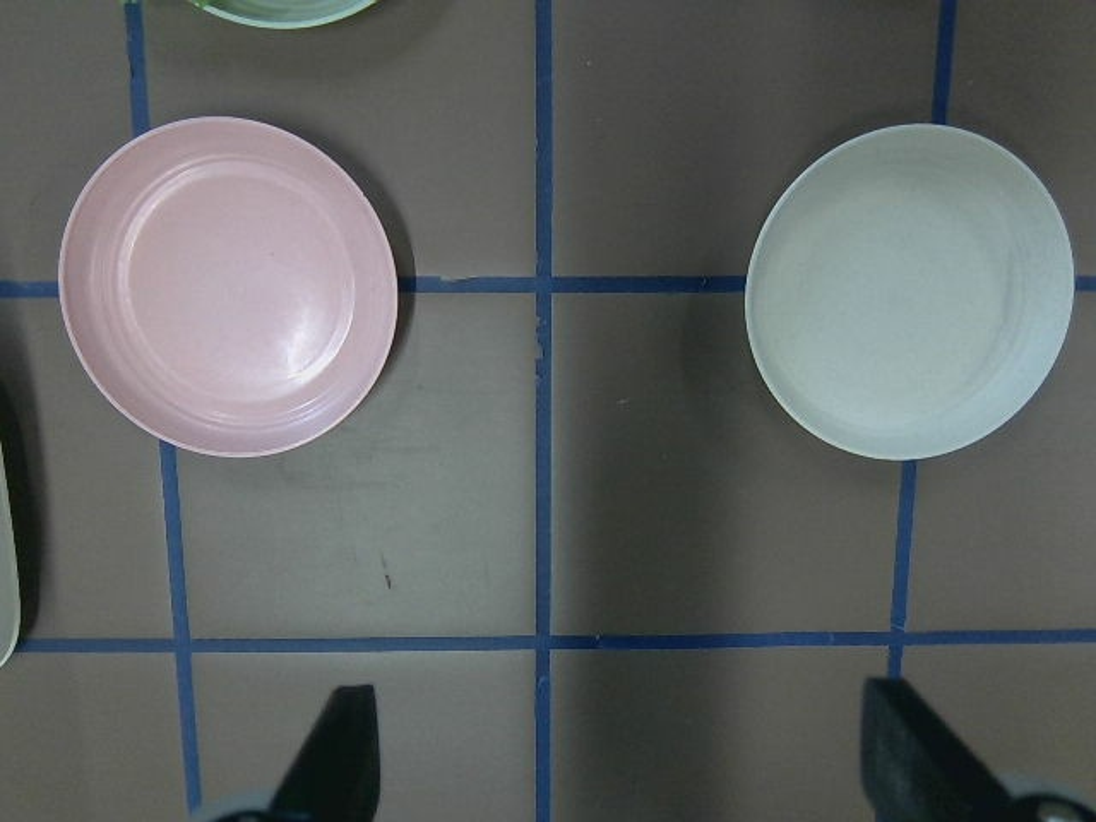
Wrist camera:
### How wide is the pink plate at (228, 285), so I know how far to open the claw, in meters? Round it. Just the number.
0.20

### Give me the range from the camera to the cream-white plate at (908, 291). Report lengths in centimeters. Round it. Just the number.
50

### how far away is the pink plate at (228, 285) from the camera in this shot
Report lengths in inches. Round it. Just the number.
19

